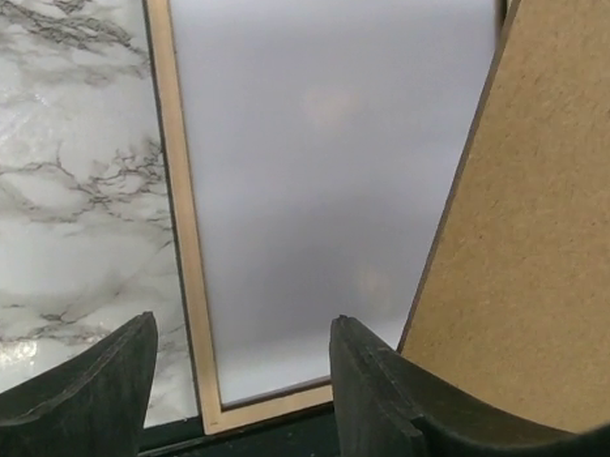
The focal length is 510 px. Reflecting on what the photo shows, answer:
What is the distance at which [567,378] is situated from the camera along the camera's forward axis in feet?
0.49

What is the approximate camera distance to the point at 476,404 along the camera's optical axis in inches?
3.27

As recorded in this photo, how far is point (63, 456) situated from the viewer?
0.07m

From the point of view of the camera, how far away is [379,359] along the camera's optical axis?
10.3cm

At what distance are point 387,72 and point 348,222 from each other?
0.13m

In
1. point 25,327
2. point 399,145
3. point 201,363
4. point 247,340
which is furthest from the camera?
point 399,145

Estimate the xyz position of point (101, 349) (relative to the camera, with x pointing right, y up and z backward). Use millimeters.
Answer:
(-44, -26, -107)

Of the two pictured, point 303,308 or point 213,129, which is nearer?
point 213,129

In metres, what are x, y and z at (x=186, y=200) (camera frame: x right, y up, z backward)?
(-0.088, 0.020, -0.374)

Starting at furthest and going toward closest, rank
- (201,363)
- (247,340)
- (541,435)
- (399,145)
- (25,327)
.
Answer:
(399,145), (247,340), (201,363), (25,327), (541,435)

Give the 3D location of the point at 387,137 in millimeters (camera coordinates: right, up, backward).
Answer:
(71, 79, -463)

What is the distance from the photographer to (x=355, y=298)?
46.1cm

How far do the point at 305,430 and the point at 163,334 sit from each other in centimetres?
15.9

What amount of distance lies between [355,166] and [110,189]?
206 millimetres

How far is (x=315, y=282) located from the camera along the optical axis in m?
0.44

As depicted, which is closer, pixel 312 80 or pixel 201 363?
pixel 201 363

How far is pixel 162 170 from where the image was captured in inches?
15.10

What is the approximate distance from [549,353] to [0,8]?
376 millimetres

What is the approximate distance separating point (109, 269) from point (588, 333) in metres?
0.32

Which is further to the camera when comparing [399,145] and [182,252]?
[399,145]

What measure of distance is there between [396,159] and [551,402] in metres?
0.34

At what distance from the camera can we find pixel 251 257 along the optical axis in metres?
0.42

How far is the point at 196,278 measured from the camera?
38.2 centimetres
